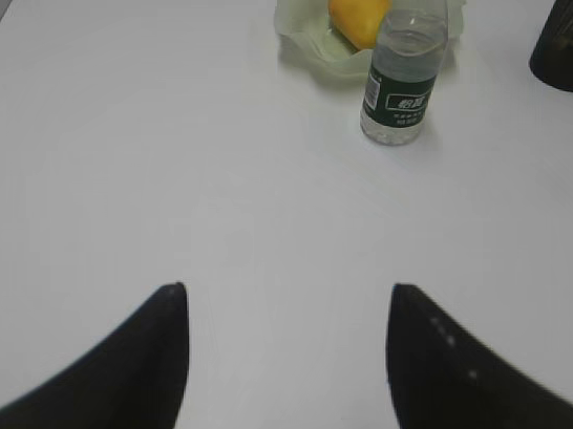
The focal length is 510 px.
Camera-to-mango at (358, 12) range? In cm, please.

55 centimetres.

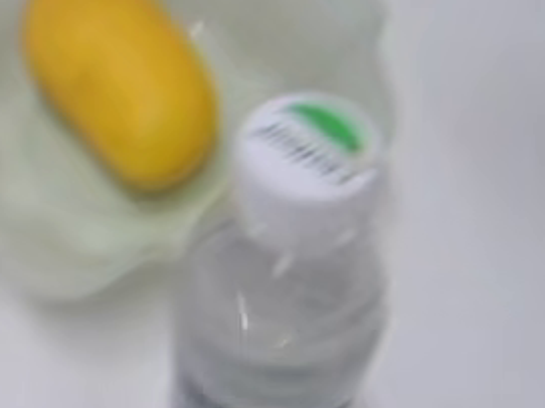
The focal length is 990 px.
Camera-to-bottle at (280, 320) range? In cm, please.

25 centimetres.

